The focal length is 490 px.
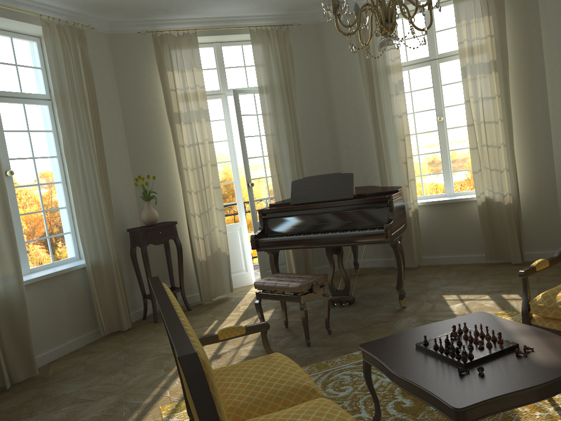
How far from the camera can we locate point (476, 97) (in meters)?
5.86

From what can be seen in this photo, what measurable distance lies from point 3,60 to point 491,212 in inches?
228

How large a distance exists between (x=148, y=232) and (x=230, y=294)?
1503 millimetres

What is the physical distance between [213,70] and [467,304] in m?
4.39

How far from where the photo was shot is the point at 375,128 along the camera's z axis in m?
6.40

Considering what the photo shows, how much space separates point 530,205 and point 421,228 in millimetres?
1341

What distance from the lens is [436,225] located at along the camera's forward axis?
644cm

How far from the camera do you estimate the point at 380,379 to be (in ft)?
11.1

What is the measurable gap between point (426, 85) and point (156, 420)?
5.31m

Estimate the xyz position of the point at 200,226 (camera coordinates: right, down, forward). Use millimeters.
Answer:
(-1008, 204, 6144)

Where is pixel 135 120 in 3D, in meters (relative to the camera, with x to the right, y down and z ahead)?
(-1.81, -1.13, 6.07)

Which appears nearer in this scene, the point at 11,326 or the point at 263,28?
the point at 11,326

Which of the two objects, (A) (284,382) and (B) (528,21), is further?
(B) (528,21)

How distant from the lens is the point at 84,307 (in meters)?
5.26

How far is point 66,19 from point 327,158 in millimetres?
3661

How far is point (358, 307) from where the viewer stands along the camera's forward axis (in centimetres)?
512

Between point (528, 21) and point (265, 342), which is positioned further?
point (528, 21)

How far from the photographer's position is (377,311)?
4922 millimetres

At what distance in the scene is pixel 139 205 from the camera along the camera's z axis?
6.12 meters

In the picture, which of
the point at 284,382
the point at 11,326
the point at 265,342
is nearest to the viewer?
the point at 284,382

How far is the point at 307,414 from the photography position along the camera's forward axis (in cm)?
193

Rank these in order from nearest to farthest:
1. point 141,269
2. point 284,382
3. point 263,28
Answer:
point 284,382, point 141,269, point 263,28

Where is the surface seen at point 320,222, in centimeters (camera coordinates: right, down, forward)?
(42, 12, 505)
